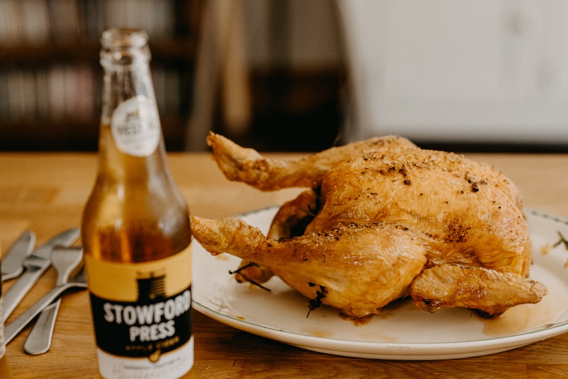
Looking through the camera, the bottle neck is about 612 millimetres away.
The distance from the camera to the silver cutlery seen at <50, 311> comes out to 812 millimetres.
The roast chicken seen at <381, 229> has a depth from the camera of 756 millimetres.
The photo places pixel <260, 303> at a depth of 807 millimetres.
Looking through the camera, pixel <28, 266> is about 908 millimetres away.
